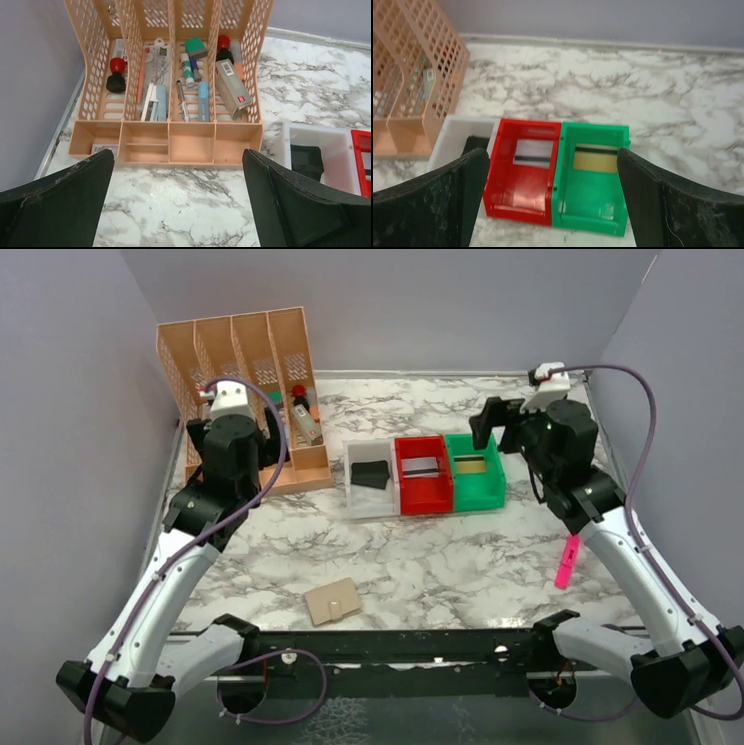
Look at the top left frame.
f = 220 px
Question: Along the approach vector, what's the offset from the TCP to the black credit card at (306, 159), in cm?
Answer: Around 15.0 cm to go.

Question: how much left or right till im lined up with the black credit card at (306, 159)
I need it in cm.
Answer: About 24.1 cm right, I think.

